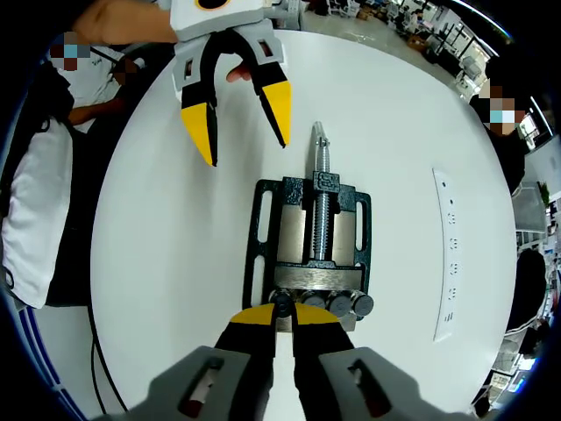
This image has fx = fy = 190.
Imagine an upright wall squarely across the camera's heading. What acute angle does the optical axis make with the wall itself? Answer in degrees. 15 degrees
